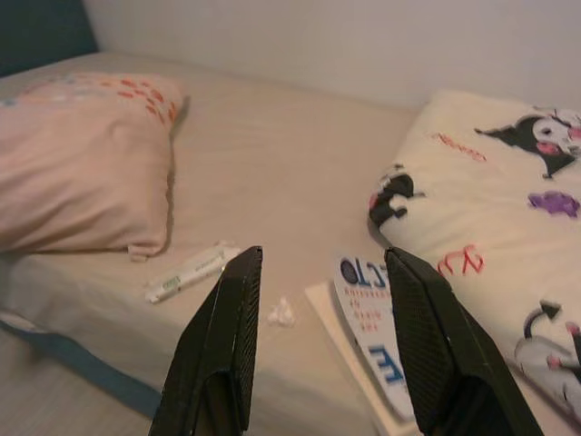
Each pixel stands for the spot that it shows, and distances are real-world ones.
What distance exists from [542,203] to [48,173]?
75.6cm

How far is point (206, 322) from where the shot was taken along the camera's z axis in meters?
0.08

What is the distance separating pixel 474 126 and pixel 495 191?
0.862ft

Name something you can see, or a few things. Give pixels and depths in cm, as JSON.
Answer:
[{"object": "blue-printed packet", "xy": [368, 313], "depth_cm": 43.6}]

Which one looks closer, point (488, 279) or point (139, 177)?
point (488, 279)

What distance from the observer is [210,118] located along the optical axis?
3.085 feet

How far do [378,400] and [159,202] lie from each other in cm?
41.0

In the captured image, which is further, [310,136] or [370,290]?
[310,136]

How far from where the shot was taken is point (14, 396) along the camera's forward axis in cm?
85.2

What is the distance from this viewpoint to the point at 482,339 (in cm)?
7.3

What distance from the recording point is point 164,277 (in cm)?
51.0

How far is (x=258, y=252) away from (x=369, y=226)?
0.53 meters

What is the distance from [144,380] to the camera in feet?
1.77

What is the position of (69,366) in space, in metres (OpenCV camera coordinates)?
(-0.481, 0.326, 0.786)

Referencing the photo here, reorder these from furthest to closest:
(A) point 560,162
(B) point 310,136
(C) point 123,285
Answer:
(B) point 310,136, (A) point 560,162, (C) point 123,285

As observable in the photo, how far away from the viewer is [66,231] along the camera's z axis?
53.4 centimetres

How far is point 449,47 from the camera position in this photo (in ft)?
2.89

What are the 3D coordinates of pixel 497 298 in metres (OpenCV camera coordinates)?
(0.226, 0.093, 0.410)
